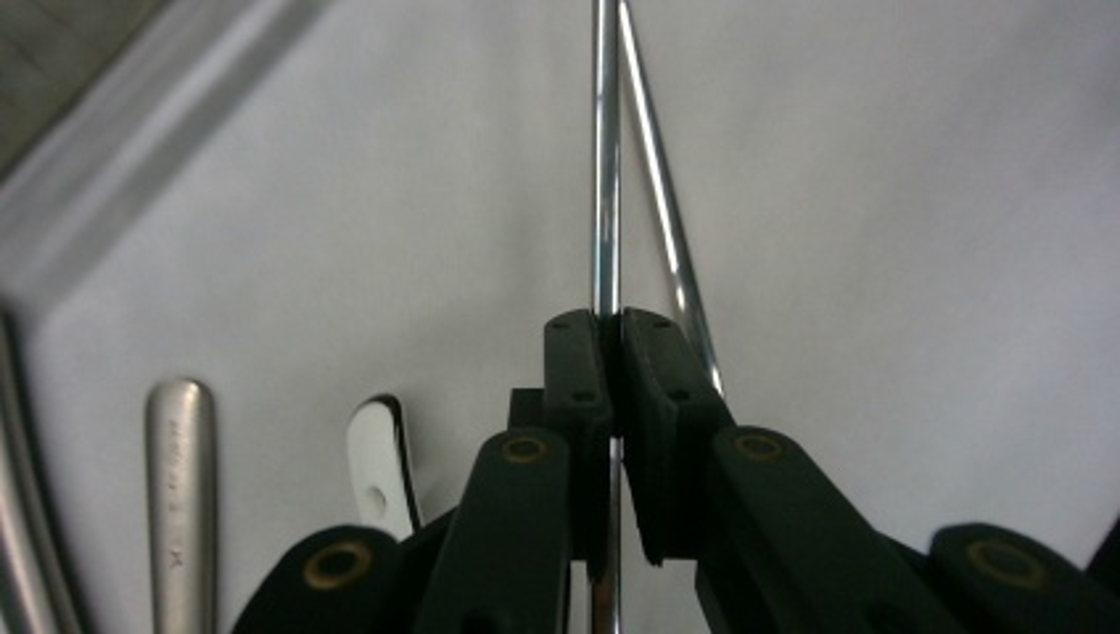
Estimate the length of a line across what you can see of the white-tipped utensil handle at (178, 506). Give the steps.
Actual size ~ 1.3 cm
Edges: (149, 507), (215, 505)
Apparent size = sqrt((215 - 149)**2 + (507 - 505)**2) = 66 px
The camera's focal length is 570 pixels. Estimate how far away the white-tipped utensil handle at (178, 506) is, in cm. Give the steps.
Depth = focal length * actual size / apparent size = 570 * 1.3 / 66 = 11.2 cm
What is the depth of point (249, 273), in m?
0.12
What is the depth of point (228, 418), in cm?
12.1
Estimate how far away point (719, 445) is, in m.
0.07
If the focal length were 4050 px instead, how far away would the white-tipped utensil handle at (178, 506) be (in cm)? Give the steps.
Depth = focal length * actual size / apparent size = 4050 * 1.3 / 66 = 79.8 cm
